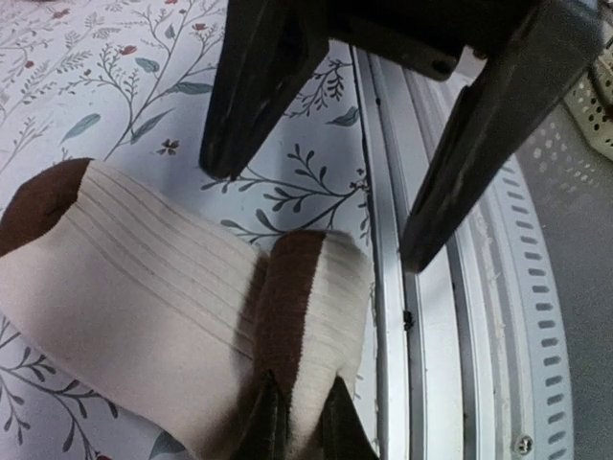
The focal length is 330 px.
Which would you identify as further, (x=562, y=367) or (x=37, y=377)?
(x=562, y=367)

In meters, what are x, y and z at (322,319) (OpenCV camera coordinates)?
(0.005, 0.025, 0.086)

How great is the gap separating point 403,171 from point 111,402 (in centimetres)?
17.6

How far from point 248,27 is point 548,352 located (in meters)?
0.203

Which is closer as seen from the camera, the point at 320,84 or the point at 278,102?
the point at 278,102

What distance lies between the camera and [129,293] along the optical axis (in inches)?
4.05

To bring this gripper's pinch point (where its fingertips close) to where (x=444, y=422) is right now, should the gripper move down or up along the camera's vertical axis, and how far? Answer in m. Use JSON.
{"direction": "down", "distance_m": 0.033}

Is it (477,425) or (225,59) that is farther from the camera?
(477,425)

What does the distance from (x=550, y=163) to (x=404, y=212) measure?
179mm

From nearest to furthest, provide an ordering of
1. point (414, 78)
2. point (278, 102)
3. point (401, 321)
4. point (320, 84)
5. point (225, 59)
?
point (225, 59), point (278, 102), point (401, 321), point (320, 84), point (414, 78)

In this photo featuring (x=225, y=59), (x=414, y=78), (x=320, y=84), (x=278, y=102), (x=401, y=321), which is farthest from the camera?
(x=414, y=78)

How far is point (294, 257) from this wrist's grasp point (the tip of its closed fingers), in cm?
4.3

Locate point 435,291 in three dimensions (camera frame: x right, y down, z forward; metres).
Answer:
(0.062, 0.031, 0.142)

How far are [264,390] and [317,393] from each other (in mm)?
15

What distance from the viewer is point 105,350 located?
0.299 feet

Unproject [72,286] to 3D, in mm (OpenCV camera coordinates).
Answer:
(-84, 22, 97)

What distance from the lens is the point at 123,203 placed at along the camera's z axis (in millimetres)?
117

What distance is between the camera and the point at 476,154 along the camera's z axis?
0.200 feet

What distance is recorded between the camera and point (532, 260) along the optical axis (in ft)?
0.541

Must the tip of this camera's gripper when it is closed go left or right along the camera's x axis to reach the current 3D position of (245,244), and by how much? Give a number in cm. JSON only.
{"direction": "left", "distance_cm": 2.2}

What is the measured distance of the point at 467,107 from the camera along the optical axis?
0.091m

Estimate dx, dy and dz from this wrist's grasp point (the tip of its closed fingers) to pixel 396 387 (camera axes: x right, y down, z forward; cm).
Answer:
(3.7, 1.4, 2.5)

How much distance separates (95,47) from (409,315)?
0.835ft

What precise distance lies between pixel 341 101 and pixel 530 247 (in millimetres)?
149

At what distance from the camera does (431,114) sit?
204 mm

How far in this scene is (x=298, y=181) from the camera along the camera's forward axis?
154 millimetres

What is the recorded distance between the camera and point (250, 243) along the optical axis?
0.403ft
